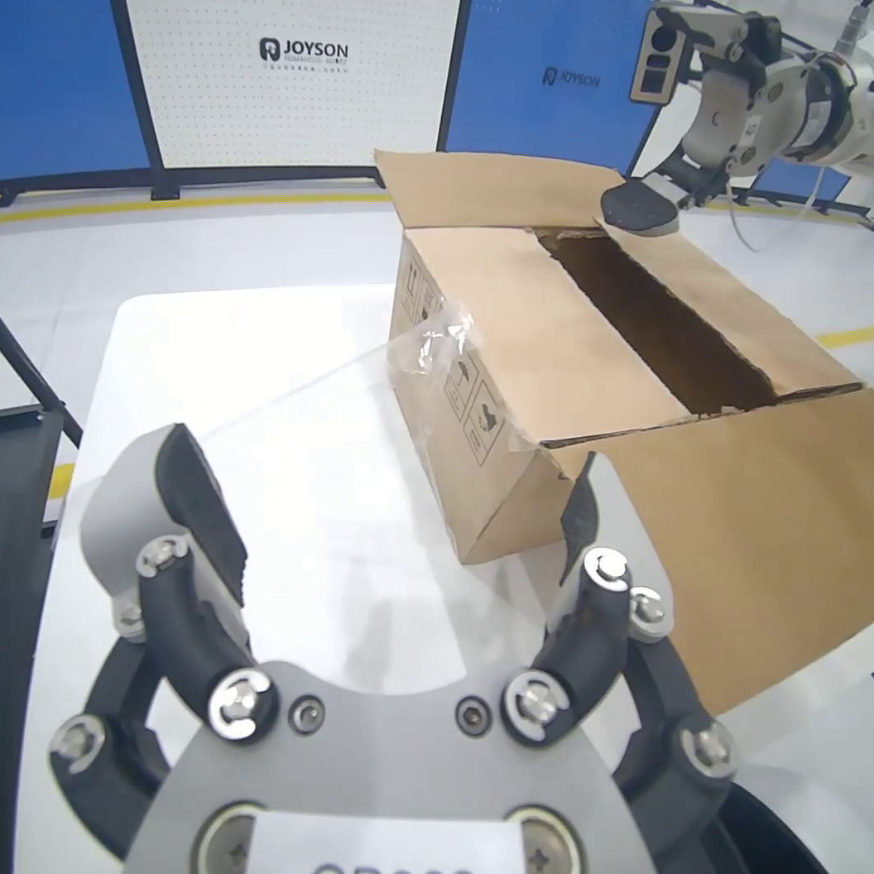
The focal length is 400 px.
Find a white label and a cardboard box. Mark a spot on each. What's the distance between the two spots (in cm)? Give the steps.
White label: pixel (287, 842), depth ≈ 4.5 cm
Cardboard box: pixel (765, 474), depth ≈ 21.0 cm
Gap in the image plane ≈ 22.5 cm
Depth gap = 21.0 - 4.5 = 16.5 cm
Straight-line distance = sqrt(gap in the image plane^2 + depth gap^2) = sqrt(22.5^2 + 16.5^2) = 27.9 cm
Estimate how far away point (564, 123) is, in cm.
225.2
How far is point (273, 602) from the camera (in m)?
0.29
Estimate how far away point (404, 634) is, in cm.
28.9
